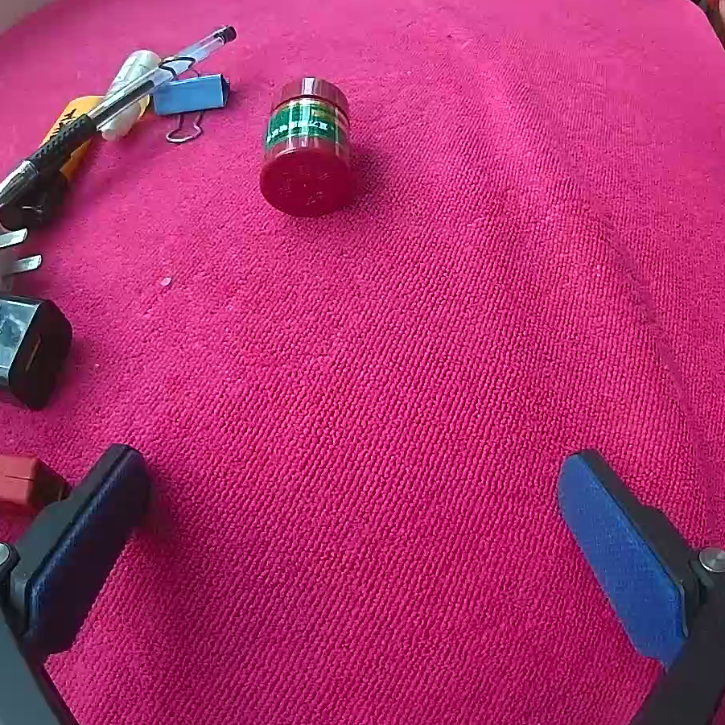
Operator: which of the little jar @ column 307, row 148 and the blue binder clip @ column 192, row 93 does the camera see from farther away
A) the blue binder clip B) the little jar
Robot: A
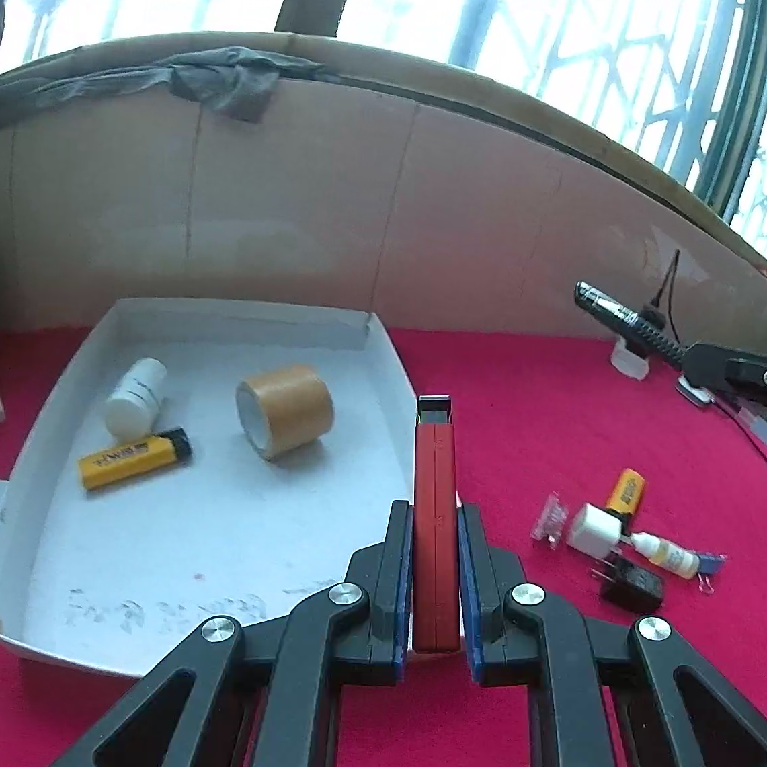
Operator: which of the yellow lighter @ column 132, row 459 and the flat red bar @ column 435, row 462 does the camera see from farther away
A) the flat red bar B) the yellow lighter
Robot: B
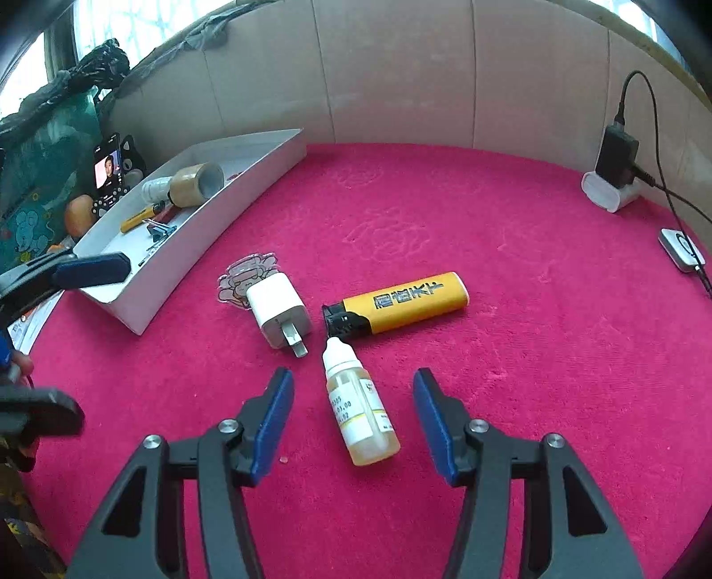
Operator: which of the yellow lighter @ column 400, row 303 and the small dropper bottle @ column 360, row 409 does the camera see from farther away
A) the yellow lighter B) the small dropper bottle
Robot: A
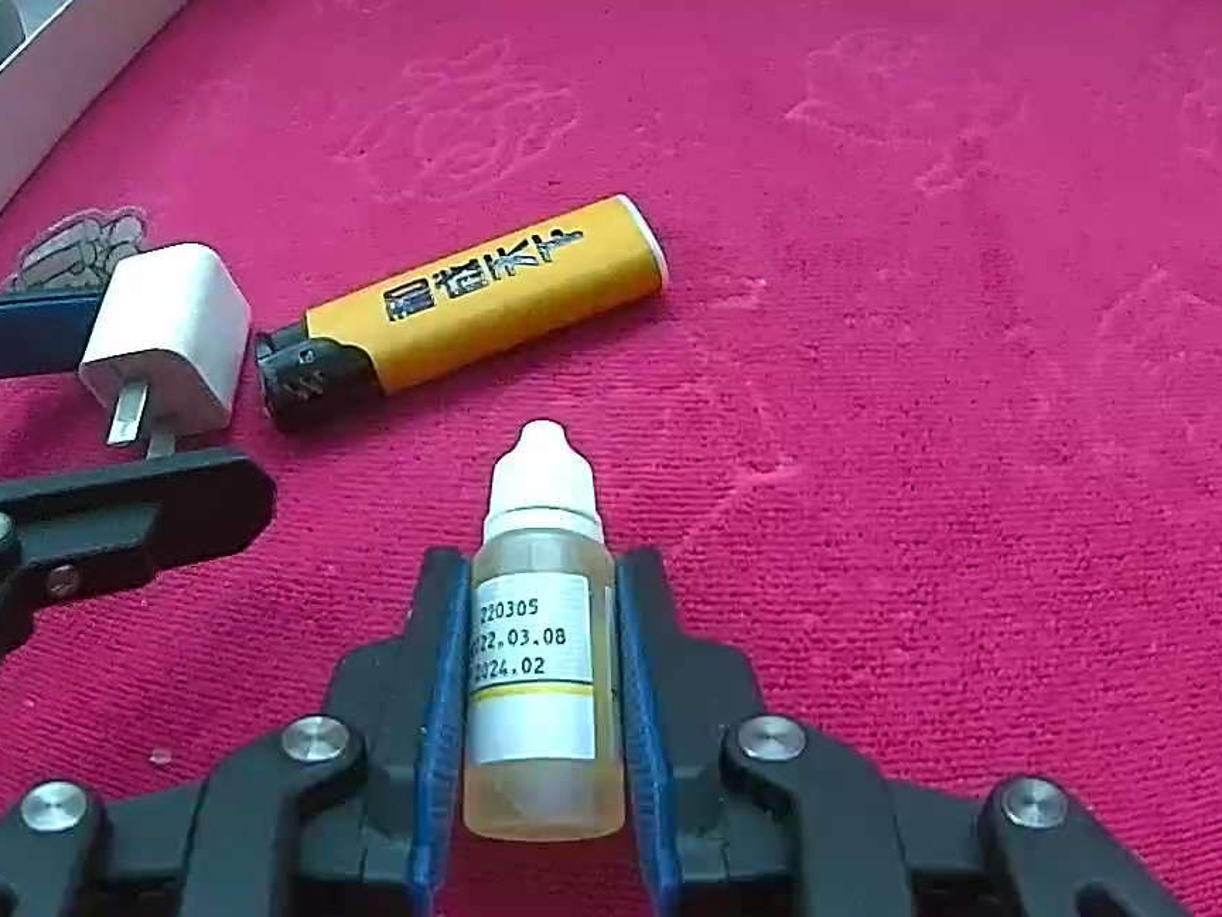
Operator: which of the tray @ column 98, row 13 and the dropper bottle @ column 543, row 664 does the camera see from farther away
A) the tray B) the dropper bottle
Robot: A
